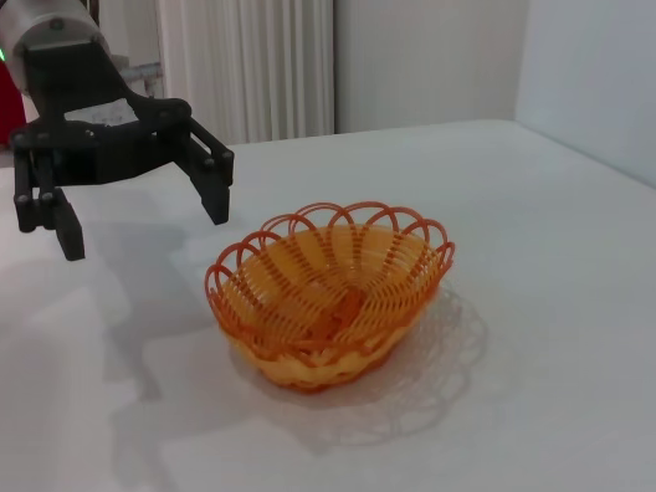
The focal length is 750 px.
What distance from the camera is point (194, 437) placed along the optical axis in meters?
0.359

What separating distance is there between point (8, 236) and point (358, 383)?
1.070 ft

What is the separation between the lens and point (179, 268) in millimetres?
523

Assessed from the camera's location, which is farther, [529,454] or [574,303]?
[574,303]

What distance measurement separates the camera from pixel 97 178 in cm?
38.3

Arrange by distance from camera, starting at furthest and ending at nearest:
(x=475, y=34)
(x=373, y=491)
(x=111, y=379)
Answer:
(x=475, y=34), (x=111, y=379), (x=373, y=491)

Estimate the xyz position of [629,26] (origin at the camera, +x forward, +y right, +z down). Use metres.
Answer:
(0.657, 0.259, -0.189)

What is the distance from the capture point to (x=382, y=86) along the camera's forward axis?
1.366 meters

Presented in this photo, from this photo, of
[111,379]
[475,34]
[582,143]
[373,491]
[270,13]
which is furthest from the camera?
[270,13]

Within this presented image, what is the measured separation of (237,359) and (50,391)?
0.099 m

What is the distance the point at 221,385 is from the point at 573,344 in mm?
197

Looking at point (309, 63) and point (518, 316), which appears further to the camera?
point (309, 63)

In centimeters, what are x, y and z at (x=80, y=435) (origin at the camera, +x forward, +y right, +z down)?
(36.1, -11.9, 9.1)

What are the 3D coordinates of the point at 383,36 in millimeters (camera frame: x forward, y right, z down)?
(1334, 98, -372)

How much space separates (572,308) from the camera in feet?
1.532

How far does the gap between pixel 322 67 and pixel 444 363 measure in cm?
129.9

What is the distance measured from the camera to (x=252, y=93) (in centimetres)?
164.8

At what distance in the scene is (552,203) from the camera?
626mm

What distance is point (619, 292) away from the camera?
48.5 centimetres

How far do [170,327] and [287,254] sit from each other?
0.275 feet

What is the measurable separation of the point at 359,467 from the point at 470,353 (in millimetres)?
112

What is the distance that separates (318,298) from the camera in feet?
1.503

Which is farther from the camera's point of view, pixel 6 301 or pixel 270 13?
pixel 270 13
